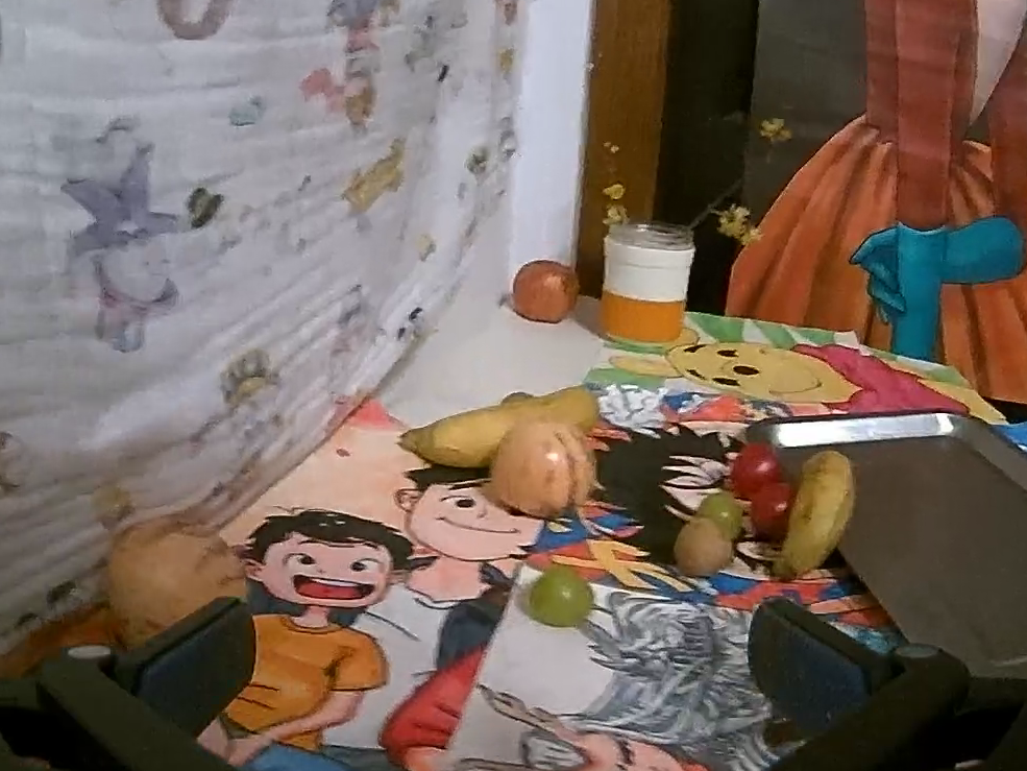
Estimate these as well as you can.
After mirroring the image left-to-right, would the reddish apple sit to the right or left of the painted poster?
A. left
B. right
B
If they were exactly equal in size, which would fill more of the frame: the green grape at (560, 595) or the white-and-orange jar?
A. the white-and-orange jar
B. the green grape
B
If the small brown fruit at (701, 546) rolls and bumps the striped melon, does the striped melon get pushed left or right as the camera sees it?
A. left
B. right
A
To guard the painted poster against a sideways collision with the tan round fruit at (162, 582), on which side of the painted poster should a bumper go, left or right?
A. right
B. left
B
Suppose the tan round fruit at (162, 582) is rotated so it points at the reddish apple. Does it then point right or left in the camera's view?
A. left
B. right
B
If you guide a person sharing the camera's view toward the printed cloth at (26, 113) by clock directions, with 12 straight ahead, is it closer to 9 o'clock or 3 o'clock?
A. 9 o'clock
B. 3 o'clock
A
